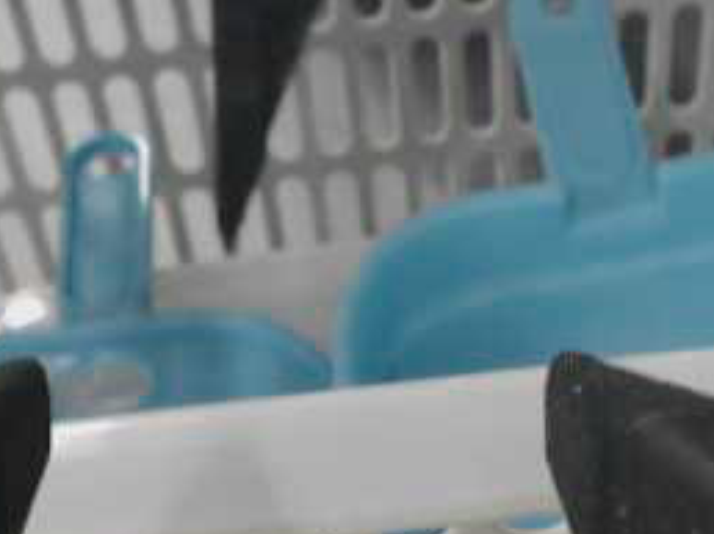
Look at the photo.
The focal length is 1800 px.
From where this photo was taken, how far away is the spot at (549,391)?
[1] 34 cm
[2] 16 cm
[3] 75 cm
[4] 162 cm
[2] 16 cm
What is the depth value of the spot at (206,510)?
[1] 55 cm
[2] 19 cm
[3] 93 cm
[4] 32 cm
[2] 19 cm
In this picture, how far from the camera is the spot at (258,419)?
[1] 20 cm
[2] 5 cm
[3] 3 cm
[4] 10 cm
[1] 20 cm
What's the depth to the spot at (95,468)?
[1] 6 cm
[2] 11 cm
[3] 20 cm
[3] 20 cm
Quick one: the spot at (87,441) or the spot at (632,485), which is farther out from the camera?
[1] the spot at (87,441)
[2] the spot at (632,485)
[1] the spot at (87,441)
